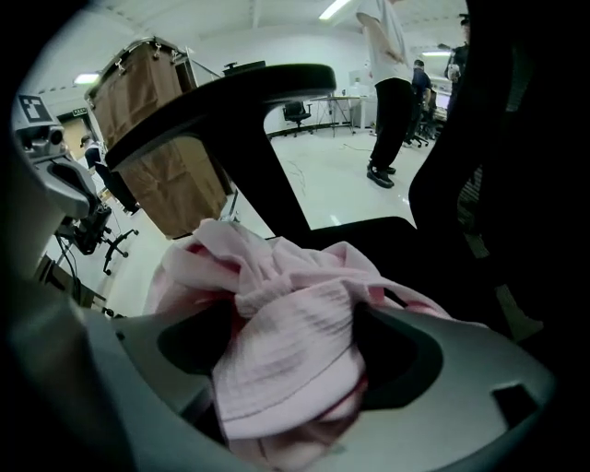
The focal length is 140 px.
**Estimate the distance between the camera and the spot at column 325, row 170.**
1.34 m.

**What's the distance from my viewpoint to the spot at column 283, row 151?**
2.00 m.

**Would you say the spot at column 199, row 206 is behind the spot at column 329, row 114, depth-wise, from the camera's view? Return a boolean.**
False

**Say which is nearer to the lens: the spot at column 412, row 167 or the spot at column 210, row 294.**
The spot at column 210, row 294.

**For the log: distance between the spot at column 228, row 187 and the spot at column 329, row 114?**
3.73 m.

